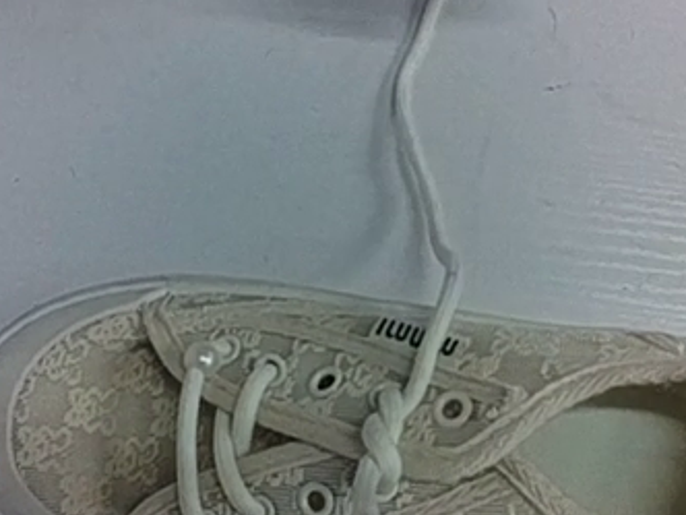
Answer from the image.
less depth (pixel (77, 420) vs the single knot seen at (389, 418)): the single knot seen at (389, 418)
the single knot seen at (389, 418)–pixel (50, 247) distance: 16.1 cm
depth difference (pixel (255, 108) farther than pixel (56, 391)): 7.8 cm
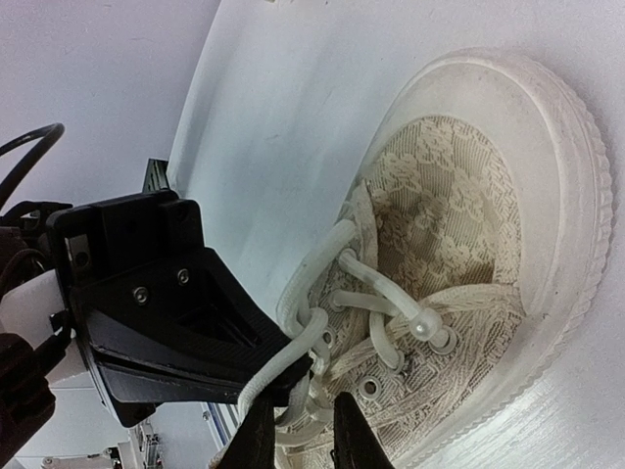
less depth (pixel (478, 33) vs pixel (539, 317)): pixel (539, 317)
pixel (283, 115)–pixel (478, 33) distance: 16.8 cm
depth difference (pixel (283, 115) farther than pixel (524, 275)): 18.7 cm
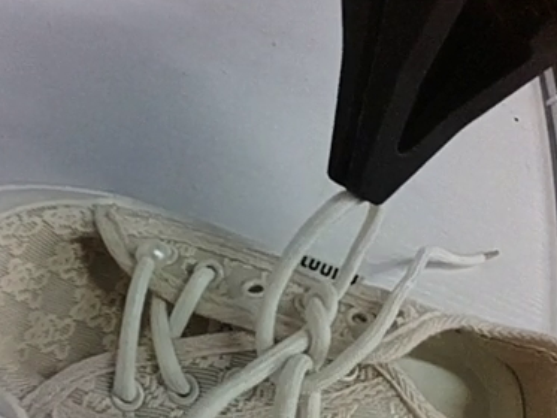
less depth (pixel (536, 108) vs the knot seen at (315, 332)): the knot seen at (315, 332)
pixel (460, 82)–the knot seen at (315, 332) distance: 7.9 cm
depth difference (pixel (206, 291) farther than pixel (418, 57)): 3.7 cm
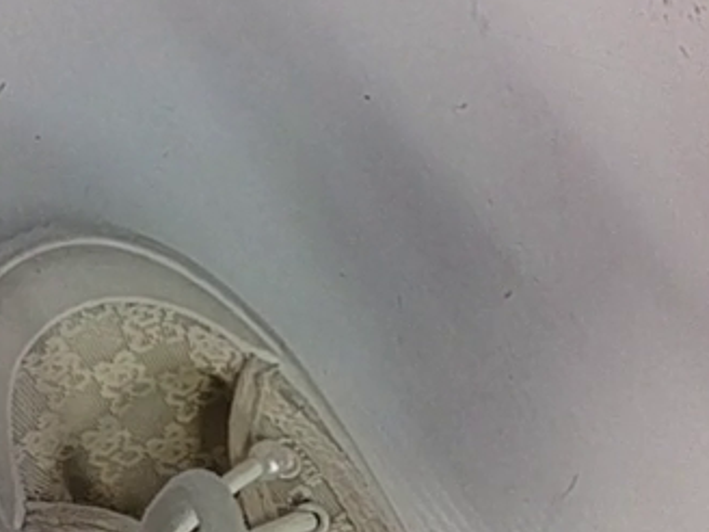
less depth (pixel (83, 89) vs the shoe seen at (113, 388)): the shoe seen at (113, 388)
the shoe seen at (113, 388)–pixel (282, 1) distance: 17.4 cm
depth difference (pixel (558, 29) farther than pixel (143, 59)): 7.6 cm
